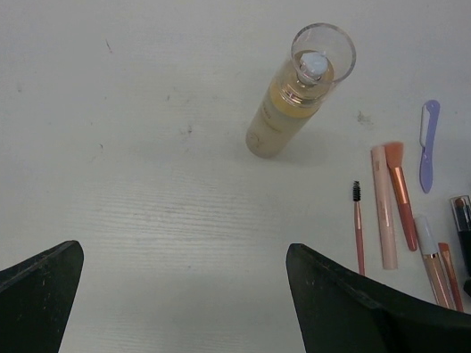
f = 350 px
If the gripper's shell got scuffed by the pale pink tube located at <377, 152>, which side, right or left in the camera's view, would the scuff most likely be on?
Answer:
right
Which is safer from a crop that removes the bottom part of the photo, the beige-liquid bottle located at <320, 61> or the thin brush located at <356, 184>?
Answer:
the beige-liquid bottle
Which statement about distance from the camera is false: the pale pink tube located at <377, 152> is nearer or the beige-liquid bottle located at <320, 61> is nearer?
Answer:
the pale pink tube is nearer
Which way, right or left, should you tell someone standing behind the camera and facing the same way to turn so the beige-liquid bottle located at <320, 61> is straight ahead?
Answer:
right
If the thin brush located at <356, 184> were pushed directly toward the centre of the photo, which way would it move in the image, right or left?
Answer:
left
